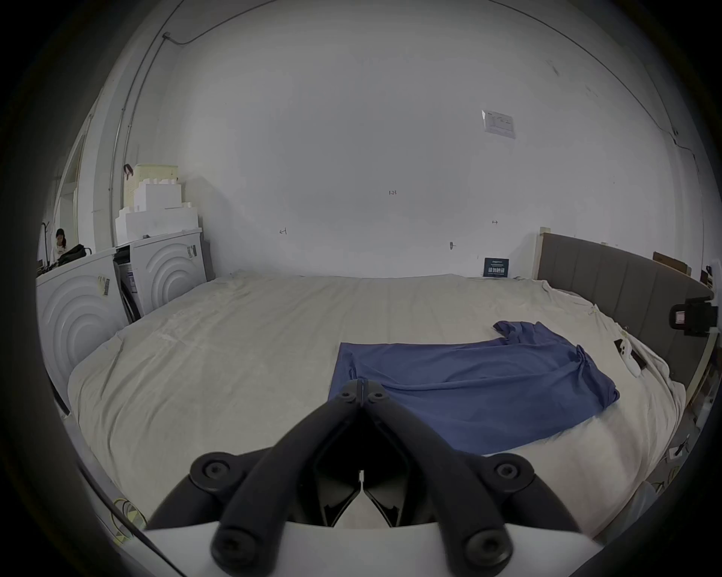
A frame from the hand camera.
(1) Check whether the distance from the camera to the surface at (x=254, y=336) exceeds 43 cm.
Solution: yes
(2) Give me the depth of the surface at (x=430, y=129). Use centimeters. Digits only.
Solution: 93
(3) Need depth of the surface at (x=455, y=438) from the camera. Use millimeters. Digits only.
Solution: 262
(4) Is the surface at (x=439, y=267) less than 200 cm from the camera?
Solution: yes
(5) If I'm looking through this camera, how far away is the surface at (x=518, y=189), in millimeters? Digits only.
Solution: 961
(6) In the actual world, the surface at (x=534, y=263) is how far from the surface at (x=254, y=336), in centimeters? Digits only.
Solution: 153
